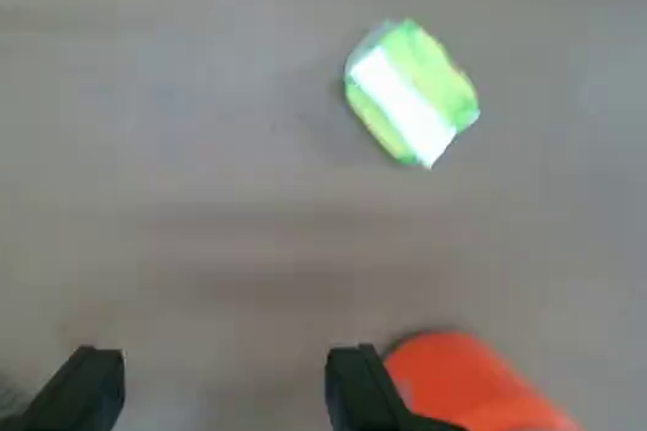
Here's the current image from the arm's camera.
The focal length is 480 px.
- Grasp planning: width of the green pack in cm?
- about 14.6 cm
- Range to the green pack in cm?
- about 50.5 cm
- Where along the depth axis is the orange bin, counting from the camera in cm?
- about 46.1 cm
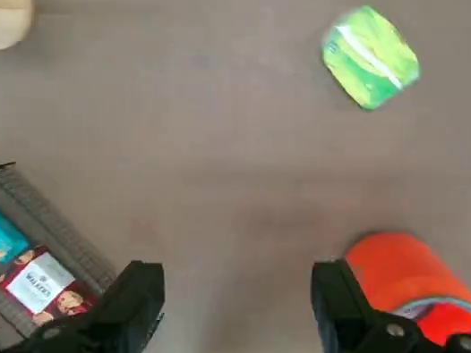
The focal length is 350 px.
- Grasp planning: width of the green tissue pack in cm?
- about 11.5 cm
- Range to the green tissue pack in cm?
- about 51.5 cm
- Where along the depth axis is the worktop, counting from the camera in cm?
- about 59.4 cm
